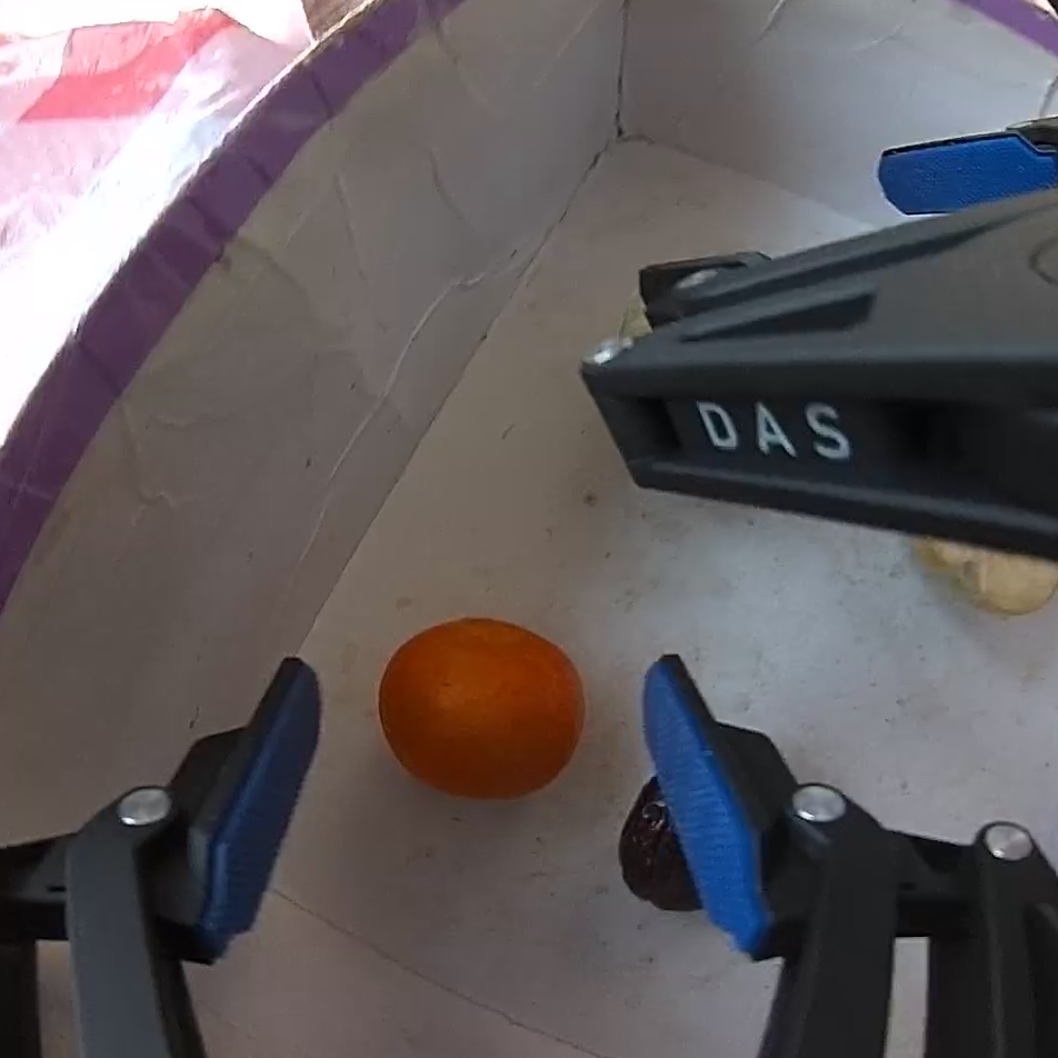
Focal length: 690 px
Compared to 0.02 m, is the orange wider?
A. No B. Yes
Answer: B. Yes
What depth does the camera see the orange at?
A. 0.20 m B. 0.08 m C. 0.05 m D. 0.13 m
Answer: D. 0.13 m
